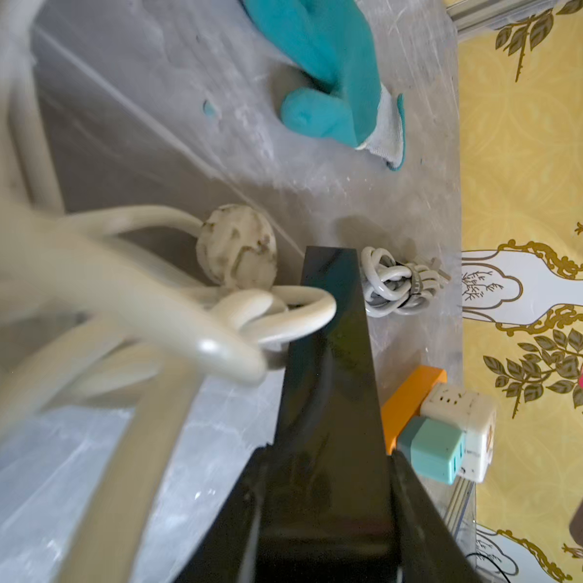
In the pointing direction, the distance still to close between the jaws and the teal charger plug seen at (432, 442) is 12 cm.
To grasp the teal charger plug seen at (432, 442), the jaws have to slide right.
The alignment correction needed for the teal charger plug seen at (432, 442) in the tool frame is 9 cm to the right and 14 cm down.
